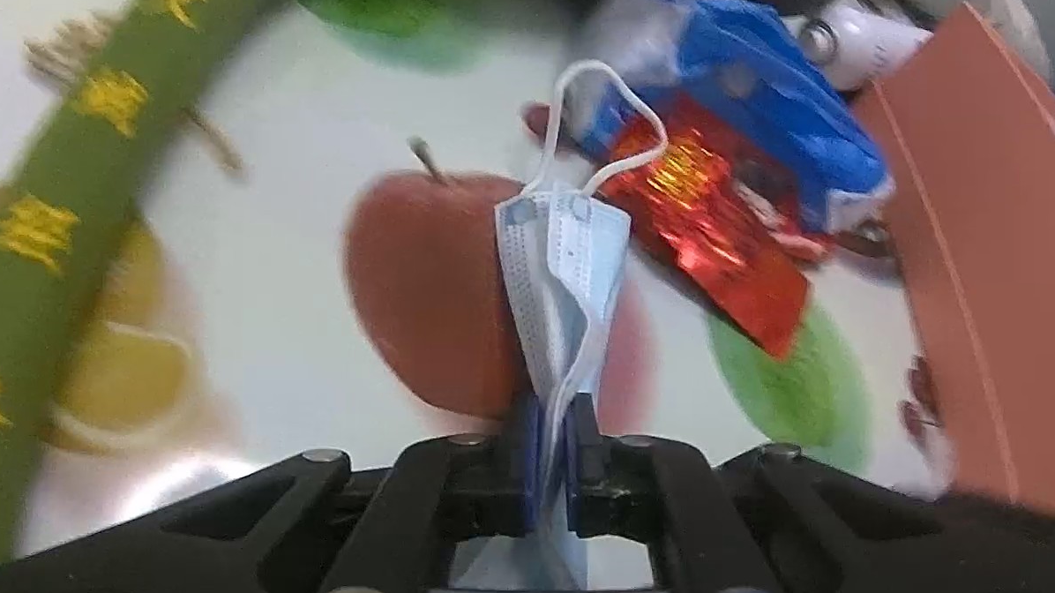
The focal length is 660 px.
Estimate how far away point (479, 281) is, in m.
0.192
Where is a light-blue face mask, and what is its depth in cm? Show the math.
Position in the image: (560, 240)
Edge pixels: (501, 263), (616, 296)
Size in pixels = sqrt((616 - 501)^2 + (296 - 263)^2) = 120 px
Real size ≈ 3.4 cm
Distance = focal length * real size / size in pixels = 660 * 3.4 / 120 = 18.7 cm
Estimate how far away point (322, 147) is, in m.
0.189
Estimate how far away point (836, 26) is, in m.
0.386
